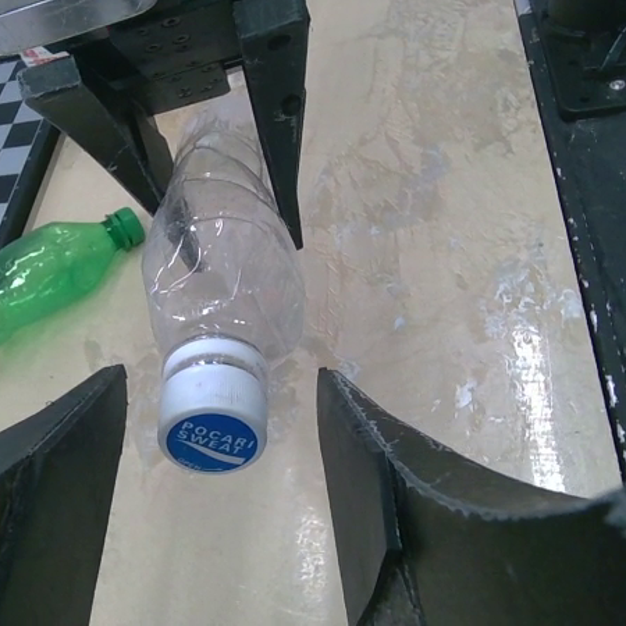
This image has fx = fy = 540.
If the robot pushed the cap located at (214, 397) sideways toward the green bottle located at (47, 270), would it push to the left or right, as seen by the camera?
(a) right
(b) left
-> b
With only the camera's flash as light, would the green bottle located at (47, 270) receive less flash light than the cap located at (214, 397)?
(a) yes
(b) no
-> a
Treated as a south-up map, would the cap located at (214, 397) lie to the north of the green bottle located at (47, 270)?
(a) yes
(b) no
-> a
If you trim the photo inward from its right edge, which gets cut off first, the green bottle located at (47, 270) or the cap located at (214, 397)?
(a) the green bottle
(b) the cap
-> b
